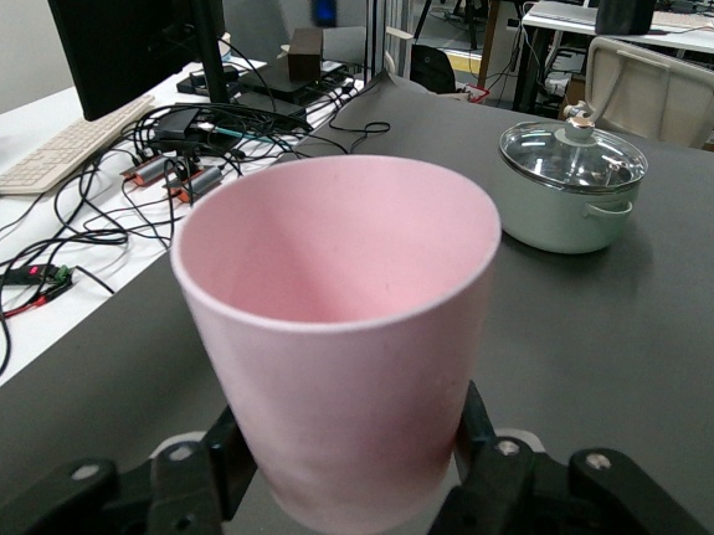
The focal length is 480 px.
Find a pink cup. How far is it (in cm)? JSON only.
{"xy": [334, 273], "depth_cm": 15.1}
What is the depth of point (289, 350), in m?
0.079
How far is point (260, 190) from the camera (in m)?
0.130
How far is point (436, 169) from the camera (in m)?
0.127
